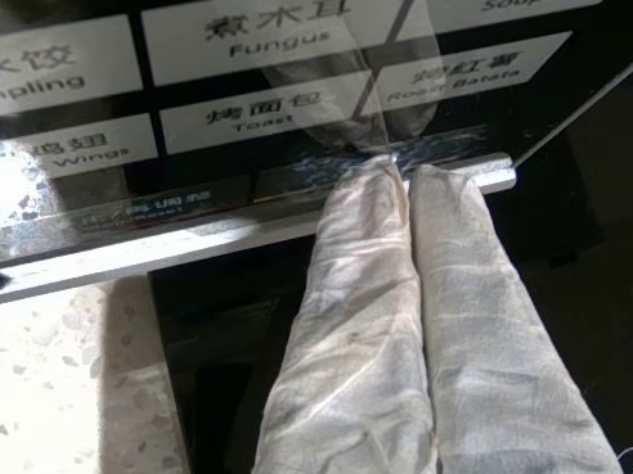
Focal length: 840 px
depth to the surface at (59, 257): 5.6 in
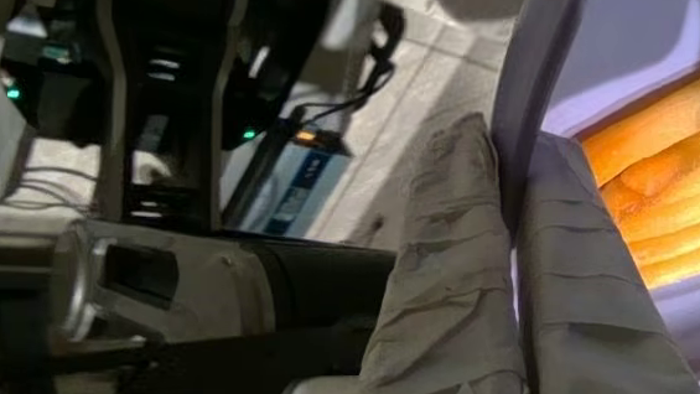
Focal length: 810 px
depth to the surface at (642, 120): 5.9 in
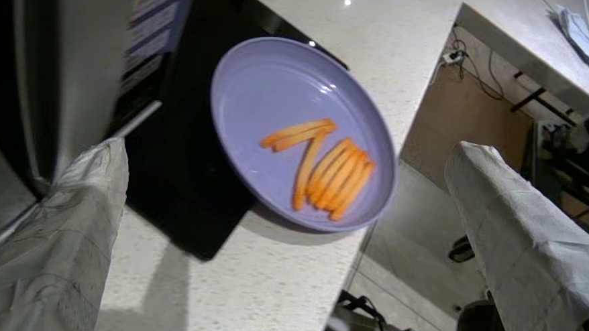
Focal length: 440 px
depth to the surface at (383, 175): 17.2 in
